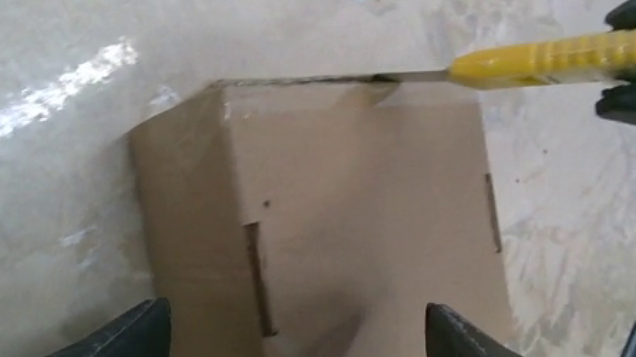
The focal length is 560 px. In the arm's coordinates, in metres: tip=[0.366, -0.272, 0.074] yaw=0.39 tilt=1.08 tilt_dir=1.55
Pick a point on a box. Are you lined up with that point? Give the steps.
Box: pixel (315, 211)
Where the gripper would land if lowered vertically: (293, 313)
Offset right in the image: about 0.007 m
Offset up in the image: about 0.027 m
Image right, in the arm's axes = (cos(yaw), sin(yaw)) = (cos(0.39), sin(0.39)) = (0.925, 0.380)
Image up, in the arm's axes = (-sin(yaw), cos(yaw)) = (-0.380, 0.925)
Move = offset right * image right + offset up * image up = 0.007 * (0.925, 0.380) + 0.027 * (-0.380, 0.925) = (-0.004, 0.028) m
New position = tip + move = (0.366, -0.272) + (-0.004, 0.028) = (0.362, -0.244) m
Length of the move = sqrt((-0.004)^2 + 0.028^2) = 0.028 m
Lined up (within 0.02 m)? 0.028 >= 0.02, so no
